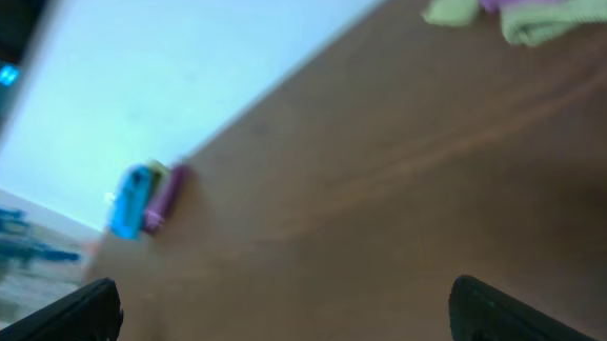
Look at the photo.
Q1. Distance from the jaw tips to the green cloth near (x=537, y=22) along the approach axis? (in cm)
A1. Roughly 21.9 centimetres.

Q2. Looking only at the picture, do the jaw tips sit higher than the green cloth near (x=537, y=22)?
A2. No.

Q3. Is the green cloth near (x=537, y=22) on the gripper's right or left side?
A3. Right!

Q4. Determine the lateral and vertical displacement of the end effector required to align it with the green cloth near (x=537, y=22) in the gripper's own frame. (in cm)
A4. Right 19.9 centimetres and up 7.2 centimetres.

